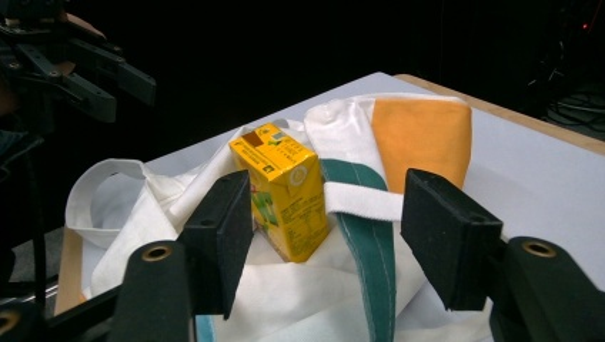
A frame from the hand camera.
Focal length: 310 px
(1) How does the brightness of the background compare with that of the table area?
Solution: The background is much darker.
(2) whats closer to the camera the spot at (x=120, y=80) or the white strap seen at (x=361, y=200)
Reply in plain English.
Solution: Closer: the white strap seen at (x=361, y=200)
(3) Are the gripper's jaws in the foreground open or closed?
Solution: They are open.
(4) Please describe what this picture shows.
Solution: A yellow drink carton rests on a white fabric bag with green and orange sections on a light-coloured table, with black gripper jaws in the foreground and another gripper at the upper left.
